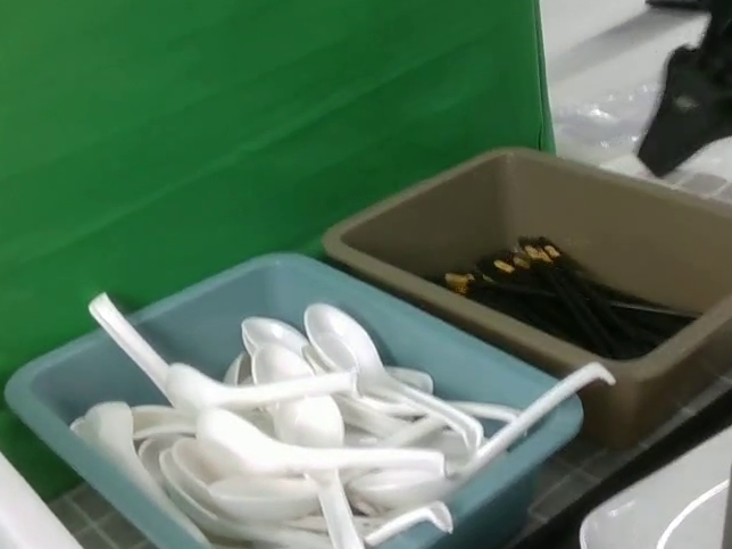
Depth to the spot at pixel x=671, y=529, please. 58.6 cm.
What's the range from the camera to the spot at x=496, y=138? 90.0 cm.
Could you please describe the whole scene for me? Two plastic tubs sit side by side on a grey tiled surface in front of a bright green sheet-like backdrop. The blue-grey one is piled with white spoons, and the brown one holds dark sticks with gold-coloured parts. Part of a dark object shows at the upper right, and pale objects are partly visible along the lower edges.
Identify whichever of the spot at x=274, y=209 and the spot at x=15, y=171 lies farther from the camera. The spot at x=274, y=209.
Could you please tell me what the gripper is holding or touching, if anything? The gripper doesn't appear to be holding or touching anything.
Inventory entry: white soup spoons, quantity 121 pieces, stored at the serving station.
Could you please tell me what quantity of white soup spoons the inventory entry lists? The entry lists 121 pieces.
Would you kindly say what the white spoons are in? A blue-grey plastic tub
